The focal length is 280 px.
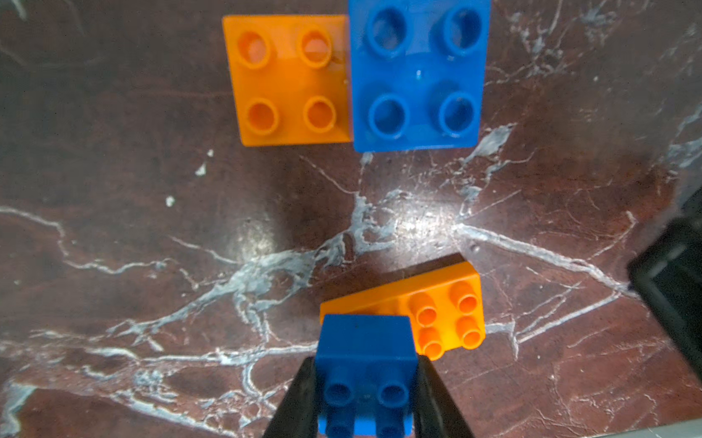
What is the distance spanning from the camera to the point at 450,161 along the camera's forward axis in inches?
3.99

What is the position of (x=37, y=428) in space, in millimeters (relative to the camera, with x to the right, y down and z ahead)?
(-132, 83, 129)

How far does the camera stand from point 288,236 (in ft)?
0.351

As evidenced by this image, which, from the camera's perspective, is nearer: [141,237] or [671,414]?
[141,237]

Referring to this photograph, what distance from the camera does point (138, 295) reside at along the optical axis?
0.363ft

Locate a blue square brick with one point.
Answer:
(417, 70)

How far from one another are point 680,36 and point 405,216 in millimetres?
113

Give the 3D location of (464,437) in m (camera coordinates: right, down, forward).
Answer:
(0.025, 0.044, 0.061)

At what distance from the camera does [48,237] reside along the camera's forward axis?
0.330 ft

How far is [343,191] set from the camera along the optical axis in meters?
0.102

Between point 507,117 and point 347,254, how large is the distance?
75 millimetres

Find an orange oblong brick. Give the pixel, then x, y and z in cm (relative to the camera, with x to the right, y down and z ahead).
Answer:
[446, 310], at (3.8, 3.4, 11.2)

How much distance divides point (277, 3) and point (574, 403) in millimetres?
225

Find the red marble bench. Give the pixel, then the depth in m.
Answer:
(136,183), 0.096 m

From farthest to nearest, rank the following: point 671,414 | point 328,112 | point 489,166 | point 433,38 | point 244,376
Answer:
point 671,414, point 244,376, point 489,166, point 328,112, point 433,38

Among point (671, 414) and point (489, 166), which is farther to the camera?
point (671, 414)

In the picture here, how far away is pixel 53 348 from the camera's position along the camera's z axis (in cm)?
11.6

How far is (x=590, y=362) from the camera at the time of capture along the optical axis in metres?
0.144

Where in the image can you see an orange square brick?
(287, 82)

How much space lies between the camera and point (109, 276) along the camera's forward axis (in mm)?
107

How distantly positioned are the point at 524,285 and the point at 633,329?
0.073 metres
